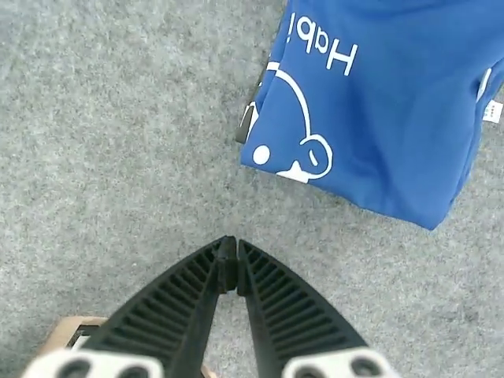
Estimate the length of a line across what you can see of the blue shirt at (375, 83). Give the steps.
Physical size ≈ 13.9 cm
Opposite edges: (272, 46), (482, 122)
Apparent size = √((482 - 272)² + (122 - 46)²) = 223 px
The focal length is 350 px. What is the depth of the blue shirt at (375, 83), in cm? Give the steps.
Distance from the camera = focal length × physical size / apparent size = 350 × 13.9 / 223 = 21.8 cm
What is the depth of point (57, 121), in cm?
23.5
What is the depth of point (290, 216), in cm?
26.7
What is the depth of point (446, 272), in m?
0.295
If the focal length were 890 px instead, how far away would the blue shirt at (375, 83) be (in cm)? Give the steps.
Distance from the camera = focal length × physical size / apparent size = 890 × 13.9 / 223 = 55.5 cm
